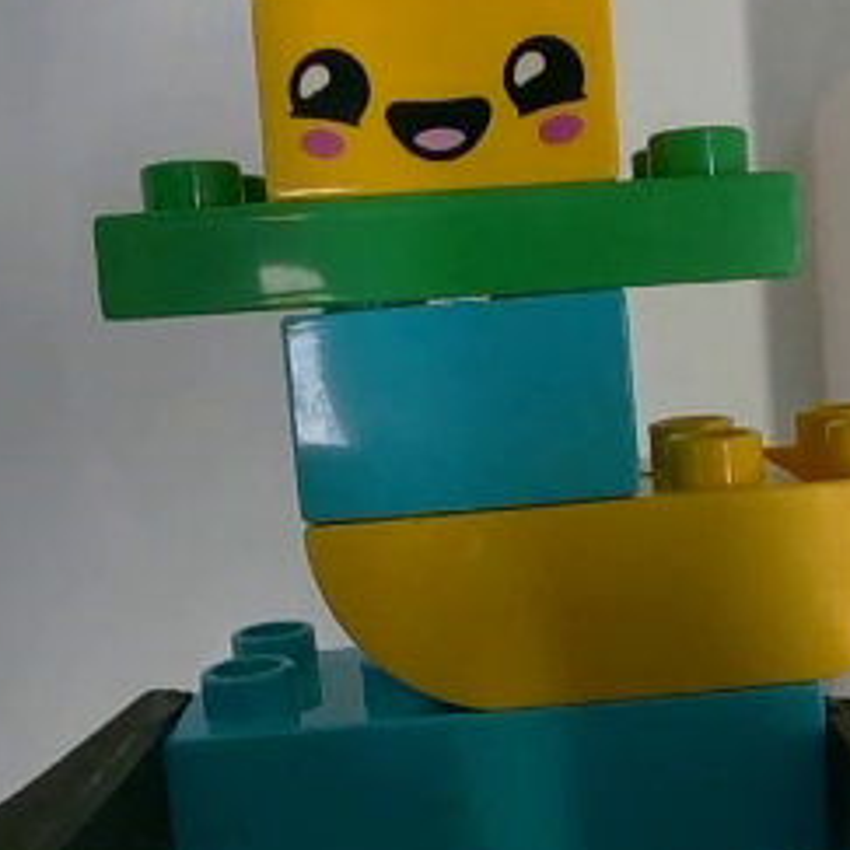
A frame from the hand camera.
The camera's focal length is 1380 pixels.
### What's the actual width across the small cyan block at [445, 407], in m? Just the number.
0.018

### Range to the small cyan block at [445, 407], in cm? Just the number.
12.2

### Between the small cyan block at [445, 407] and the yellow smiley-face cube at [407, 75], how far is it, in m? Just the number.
0.029

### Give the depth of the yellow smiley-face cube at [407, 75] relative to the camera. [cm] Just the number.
11.8

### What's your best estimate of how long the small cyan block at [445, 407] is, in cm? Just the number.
3.0

